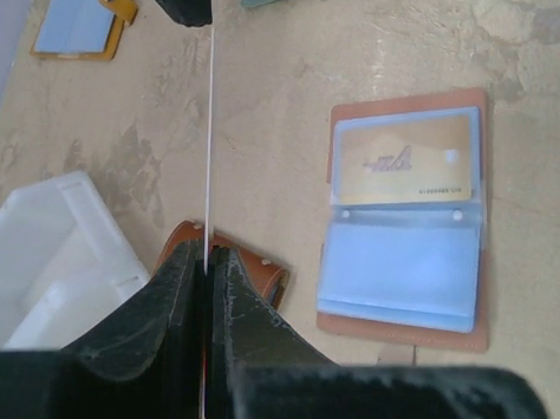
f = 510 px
Query: Poking the gold credit card @ (404,163) so it moves toward the image's vertical centre line: left or right side?
Result: Right.
Query: As a diptych made by cutting this image in two, which panel omits the gold credit card @ (404,163), left or right?
Result: Left.
